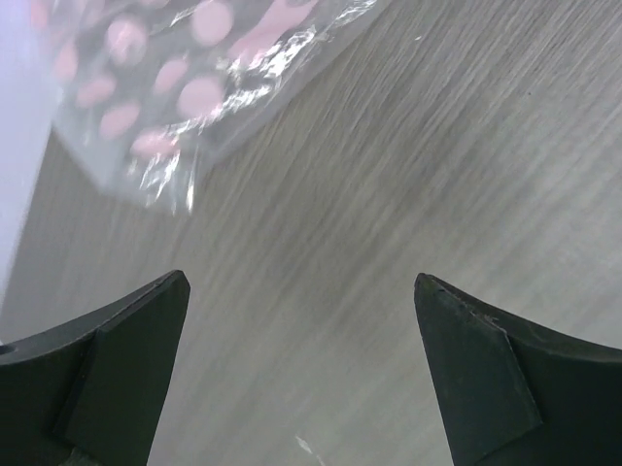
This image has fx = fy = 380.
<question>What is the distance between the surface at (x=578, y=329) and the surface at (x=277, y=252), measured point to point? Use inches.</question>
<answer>7.3</answer>
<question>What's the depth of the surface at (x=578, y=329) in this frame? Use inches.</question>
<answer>7.9</answer>
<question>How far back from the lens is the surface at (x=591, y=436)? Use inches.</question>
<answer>2.4</answer>
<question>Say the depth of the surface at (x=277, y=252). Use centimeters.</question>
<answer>27.4</answer>
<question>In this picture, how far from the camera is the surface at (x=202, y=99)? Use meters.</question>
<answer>0.281</answer>
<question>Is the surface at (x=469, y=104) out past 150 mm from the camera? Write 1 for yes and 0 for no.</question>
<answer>1</answer>
